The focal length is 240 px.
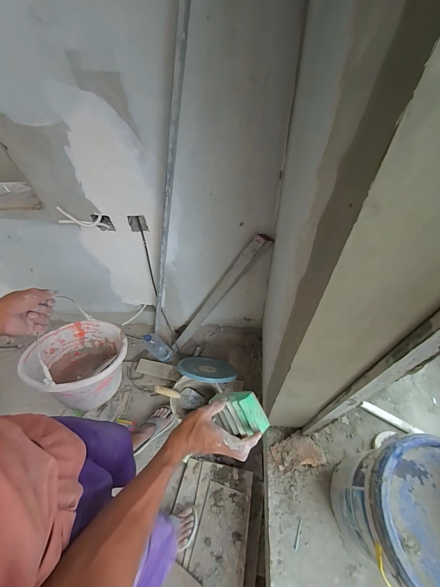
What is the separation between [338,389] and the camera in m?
0.521

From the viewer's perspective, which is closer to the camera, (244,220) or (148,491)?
(148,491)

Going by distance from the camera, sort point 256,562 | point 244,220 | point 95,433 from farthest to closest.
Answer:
1. point 256,562
2. point 244,220
3. point 95,433

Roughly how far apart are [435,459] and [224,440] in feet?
1.549

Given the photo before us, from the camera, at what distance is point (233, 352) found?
4.614ft

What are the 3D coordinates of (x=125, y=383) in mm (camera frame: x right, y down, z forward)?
(-512, 488, 1318)

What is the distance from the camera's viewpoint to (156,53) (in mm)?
433

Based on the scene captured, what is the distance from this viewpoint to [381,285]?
0.266 meters

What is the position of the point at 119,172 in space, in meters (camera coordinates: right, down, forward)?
(-0.274, -0.329, 0.664)

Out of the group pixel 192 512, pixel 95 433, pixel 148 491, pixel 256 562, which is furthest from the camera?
pixel 192 512

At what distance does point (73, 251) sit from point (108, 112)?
0.544m

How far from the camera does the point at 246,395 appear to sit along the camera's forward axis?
1.605ft

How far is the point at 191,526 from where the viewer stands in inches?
36.24

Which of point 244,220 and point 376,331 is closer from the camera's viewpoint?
point 376,331

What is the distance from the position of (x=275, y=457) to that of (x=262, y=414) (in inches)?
19.02

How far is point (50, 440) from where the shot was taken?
39.6 cm

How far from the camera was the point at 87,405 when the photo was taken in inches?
24.58

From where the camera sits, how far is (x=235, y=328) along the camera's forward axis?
132.7 cm

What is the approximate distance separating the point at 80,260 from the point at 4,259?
319 millimetres

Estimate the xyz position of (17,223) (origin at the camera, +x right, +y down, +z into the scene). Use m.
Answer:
(-0.697, -0.241, 0.837)

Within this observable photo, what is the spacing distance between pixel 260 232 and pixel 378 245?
1.857 feet

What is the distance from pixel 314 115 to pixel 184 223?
0.442m

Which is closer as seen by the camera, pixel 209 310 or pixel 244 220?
pixel 244 220
